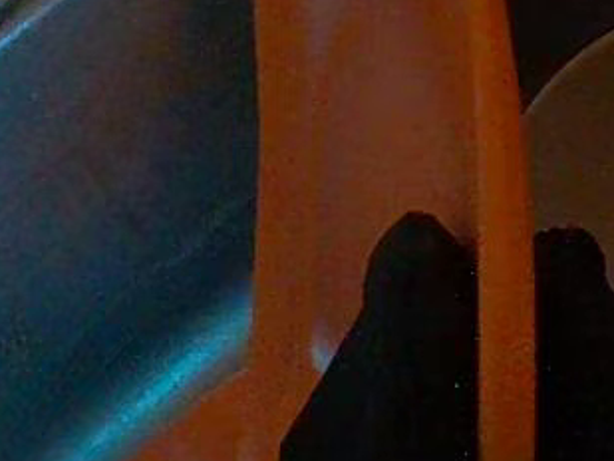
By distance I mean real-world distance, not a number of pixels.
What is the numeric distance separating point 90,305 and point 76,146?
0.065 metres

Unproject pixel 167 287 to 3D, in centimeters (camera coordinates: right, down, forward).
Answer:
(-5.6, 2.3, 33.5)

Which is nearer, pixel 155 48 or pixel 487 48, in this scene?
pixel 487 48

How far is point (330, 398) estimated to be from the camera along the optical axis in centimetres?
6.9

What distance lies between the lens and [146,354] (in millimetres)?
343

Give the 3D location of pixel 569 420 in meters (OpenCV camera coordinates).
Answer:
(0.021, 0.015, 0.063)

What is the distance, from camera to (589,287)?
76 mm

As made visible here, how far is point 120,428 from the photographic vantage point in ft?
1.134

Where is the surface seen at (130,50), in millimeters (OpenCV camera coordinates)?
(-63, -65, 296)

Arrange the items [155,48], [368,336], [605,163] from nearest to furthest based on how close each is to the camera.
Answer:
1. [368,336]
2. [605,163]
3. [155,48]

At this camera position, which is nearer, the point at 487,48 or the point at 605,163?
the point at 487,48

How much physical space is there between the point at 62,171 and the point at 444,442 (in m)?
0.267

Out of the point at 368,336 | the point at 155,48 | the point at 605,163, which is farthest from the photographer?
the point at 155,48

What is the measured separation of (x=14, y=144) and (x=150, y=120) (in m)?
0.047

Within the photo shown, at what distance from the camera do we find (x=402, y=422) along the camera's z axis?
0.208 ft

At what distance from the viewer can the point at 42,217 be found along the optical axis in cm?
31.1

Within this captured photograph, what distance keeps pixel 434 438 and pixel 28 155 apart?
267 mm

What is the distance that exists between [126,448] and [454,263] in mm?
285

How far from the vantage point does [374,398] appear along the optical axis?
66 millimetres

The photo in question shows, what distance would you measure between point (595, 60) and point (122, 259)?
19.5cm

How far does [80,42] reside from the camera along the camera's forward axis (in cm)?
29.2

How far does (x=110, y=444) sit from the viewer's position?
345 mm

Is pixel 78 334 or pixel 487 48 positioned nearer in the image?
pixel 487 48
